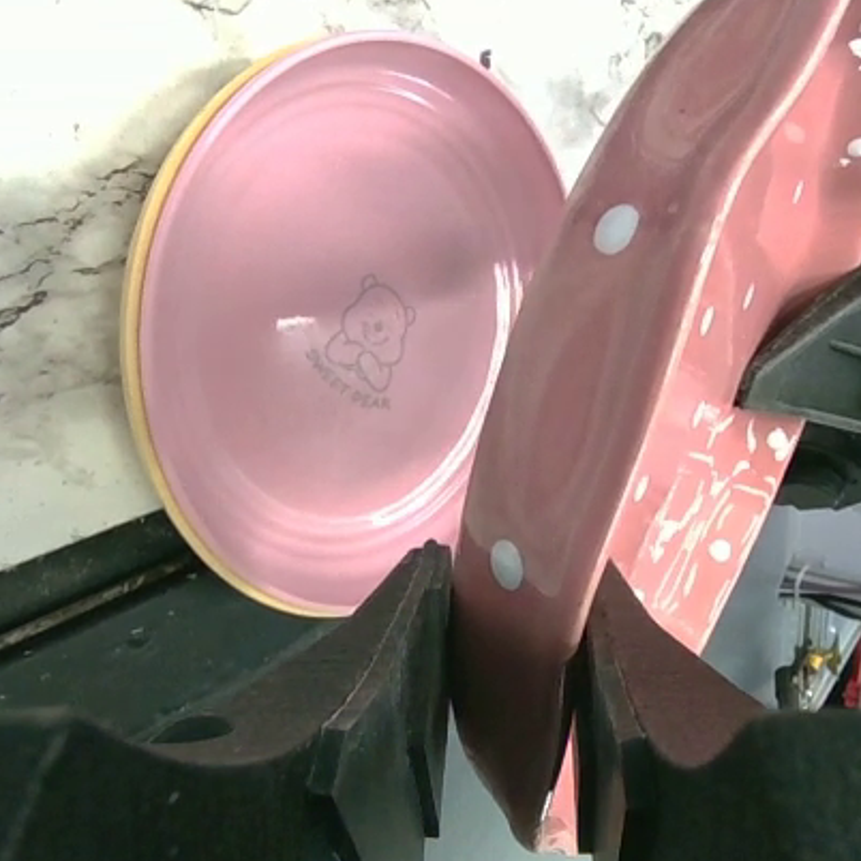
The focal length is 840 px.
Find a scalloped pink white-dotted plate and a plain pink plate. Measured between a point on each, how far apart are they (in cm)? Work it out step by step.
Scalloped pink white-dotted plate: at (727, 195), depth ≈ 10.0 cm
Plain pink plate: at (360, 217), depth ≈ 29.6 cm
Offset across the image ≈ 10.4 cm
Depth offset = 29.6 − 10.0 = 19.6 cm
Distance = √(offset across the image² + depth offset²) = √(10.4² + 19.6²) = 22.2 cm
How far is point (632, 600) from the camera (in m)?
0.112
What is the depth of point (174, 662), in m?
0.281
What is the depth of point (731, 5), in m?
0.114
